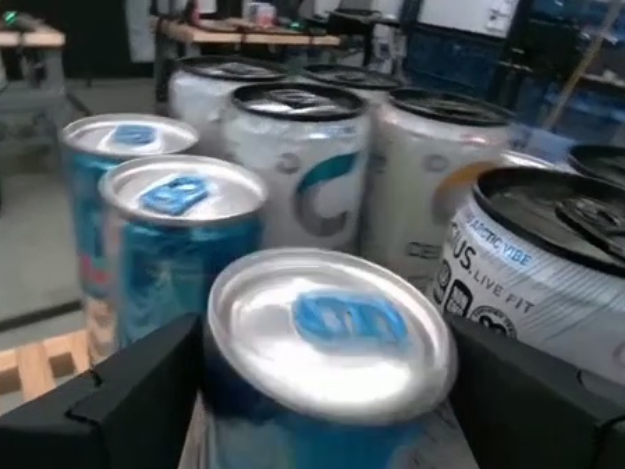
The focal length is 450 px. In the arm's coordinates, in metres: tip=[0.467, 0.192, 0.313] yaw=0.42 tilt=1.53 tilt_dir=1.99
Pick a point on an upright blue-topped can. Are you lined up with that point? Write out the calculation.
Upright blue-topped can: pixel (326, 365)
Spot straight below the gripper: (319, 333)
Error right in the picture ≈ -0.002 m
Error up in the picture ≈ -0.021 m
Picture right, in the arm's axes = (cos(yaw), sin(yaw)) = (cos(0.42), sin(0.42)) = (0.913, 0.408)
Picture up, in the arm's axes = (-sin(yaw), cos(yaw)) = (-0.408, 0.913)
Move = error right × picture right + error up × picture up = -0.002 × (0.913, 0.408) + (-0.021) × (-0.408, 0.913) = (0.007, -0.020) m
Goal = tip + move = (0.467, 0.192) + (0.007, -0.020) = (0.474, 0.172) m
Distance to move = √(0.007² + (-0.020)²) = 0.021 m
Lined up (within 0.02 m)? 0.021 ≥ 0.02, so no
